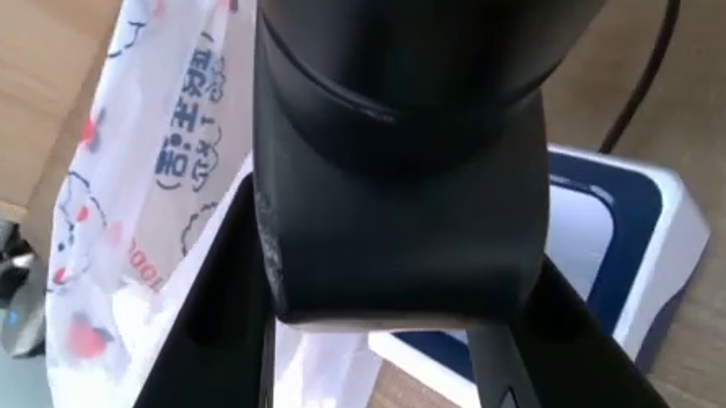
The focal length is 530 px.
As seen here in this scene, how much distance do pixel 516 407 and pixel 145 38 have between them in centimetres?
31.1

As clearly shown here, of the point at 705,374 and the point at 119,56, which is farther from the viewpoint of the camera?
the point at 119,56

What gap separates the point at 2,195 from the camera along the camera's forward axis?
60.1 cm

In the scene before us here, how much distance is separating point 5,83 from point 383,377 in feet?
1.845

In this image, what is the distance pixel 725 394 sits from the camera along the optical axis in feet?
0.660

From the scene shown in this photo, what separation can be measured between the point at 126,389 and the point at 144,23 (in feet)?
0.695

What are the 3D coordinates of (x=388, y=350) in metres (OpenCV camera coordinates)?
(0.010, 0.060, 0.221)

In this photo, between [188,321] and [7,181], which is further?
[7,181]

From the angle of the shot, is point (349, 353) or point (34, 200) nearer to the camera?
point (349, 353)

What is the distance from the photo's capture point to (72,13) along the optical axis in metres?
0.597

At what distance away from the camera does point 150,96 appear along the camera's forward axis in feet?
1.066

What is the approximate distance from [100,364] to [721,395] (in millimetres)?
272

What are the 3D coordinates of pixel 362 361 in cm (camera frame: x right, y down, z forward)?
(-0.1, 8.2, 27.6)

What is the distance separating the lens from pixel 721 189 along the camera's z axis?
22.4 cm

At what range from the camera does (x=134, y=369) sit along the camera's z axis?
24.7 centimetres

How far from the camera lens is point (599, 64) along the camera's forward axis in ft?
0.867

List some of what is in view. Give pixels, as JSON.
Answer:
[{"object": "scanner", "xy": [625, 236]}]

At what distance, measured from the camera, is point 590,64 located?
10.49 inches
